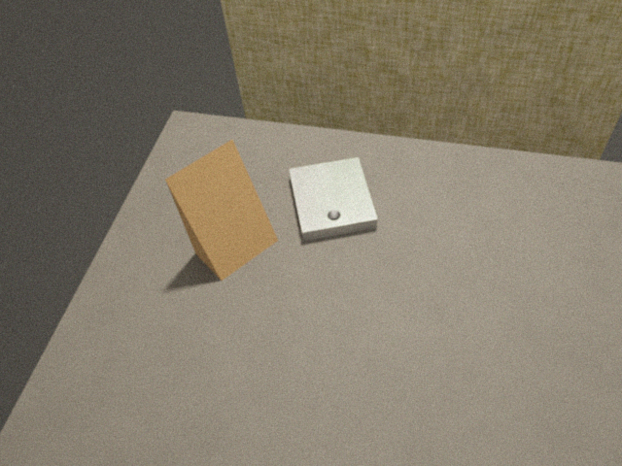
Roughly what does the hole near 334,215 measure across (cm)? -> 2.2
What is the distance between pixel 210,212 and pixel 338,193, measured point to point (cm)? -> 21.8
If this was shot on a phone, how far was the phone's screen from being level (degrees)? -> 37
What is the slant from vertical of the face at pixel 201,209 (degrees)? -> 22
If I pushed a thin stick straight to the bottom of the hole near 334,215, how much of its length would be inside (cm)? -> 2.2
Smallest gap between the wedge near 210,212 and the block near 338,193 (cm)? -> 3.9
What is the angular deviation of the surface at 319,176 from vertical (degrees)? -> 90
